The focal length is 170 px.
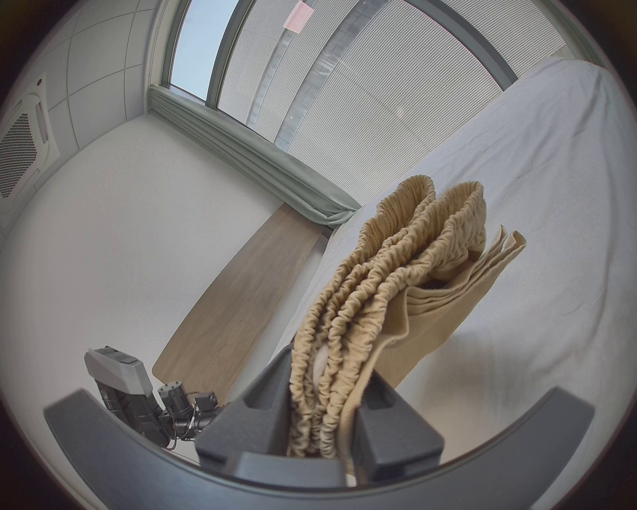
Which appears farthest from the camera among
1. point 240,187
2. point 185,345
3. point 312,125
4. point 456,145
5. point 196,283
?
point 240,187

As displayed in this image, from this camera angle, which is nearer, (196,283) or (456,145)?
(456,145)

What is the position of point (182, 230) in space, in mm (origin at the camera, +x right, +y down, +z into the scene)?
(-875, -159, 925)

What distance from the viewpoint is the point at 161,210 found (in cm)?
89.4

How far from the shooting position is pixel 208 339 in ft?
2.400

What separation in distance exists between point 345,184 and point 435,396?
129.0cm

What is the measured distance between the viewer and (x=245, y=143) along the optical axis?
1.088m

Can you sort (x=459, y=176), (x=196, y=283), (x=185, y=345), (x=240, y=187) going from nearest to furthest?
1. (x=459, y=176)
2. (x=185, y=345)
3. (x=196, y=283)
4. (x=240, y=187)

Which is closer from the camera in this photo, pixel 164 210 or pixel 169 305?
pixel 169 305

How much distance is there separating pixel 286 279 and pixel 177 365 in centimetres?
78.8

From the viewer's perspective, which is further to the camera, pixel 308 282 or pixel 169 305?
pixel 308 282

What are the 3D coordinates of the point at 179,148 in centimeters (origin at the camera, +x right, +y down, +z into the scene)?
(-123.4, -95.1, 111.3)

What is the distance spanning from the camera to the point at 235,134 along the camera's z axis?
106.4 centimetres

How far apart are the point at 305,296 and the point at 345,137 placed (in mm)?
1044

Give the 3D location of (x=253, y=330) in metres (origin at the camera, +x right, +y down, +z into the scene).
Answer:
(-0.352, 0.409, 0.860)

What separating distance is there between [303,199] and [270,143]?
49.4cm

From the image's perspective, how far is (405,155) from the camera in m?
0.918

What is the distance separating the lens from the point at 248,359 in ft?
2.567

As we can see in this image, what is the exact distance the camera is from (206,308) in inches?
31.48

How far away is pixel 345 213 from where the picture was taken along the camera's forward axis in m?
1.284

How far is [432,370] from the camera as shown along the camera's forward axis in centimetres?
21.0

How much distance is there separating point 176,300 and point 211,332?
260 millimetres

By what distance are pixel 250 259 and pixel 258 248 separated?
9.7 cm
